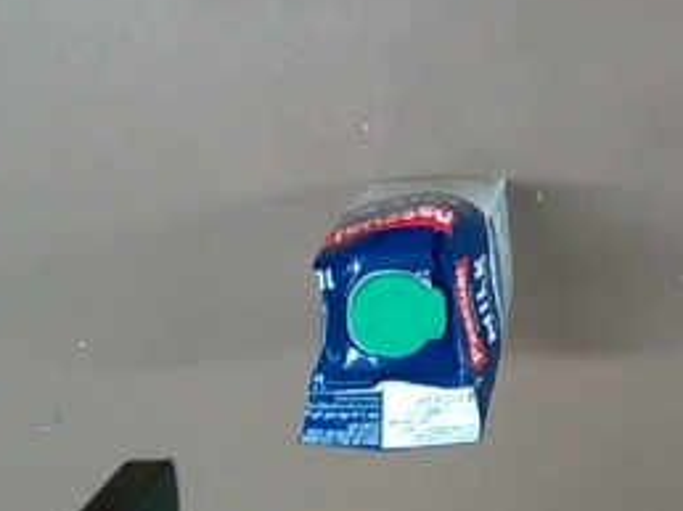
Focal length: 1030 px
Prompt: Quick one: depth of the milk @ [401, 321] in millimetres? Return JSON.
Response: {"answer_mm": 391}

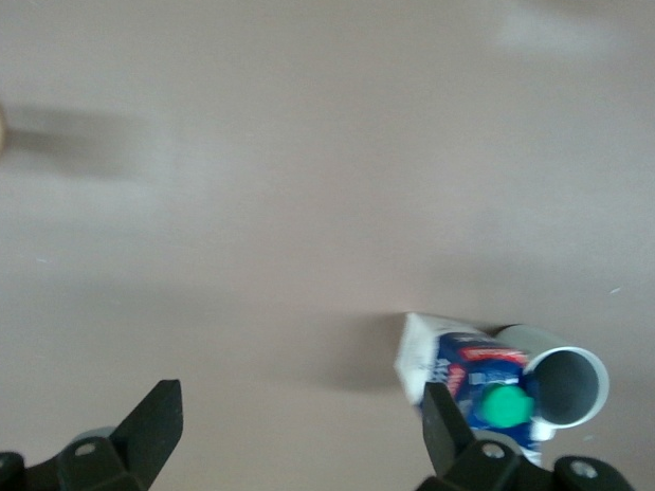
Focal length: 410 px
Prompt: Quick one: depth of the surface at [508, 477] in millimetres? Return JSON.
Response: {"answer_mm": 95}

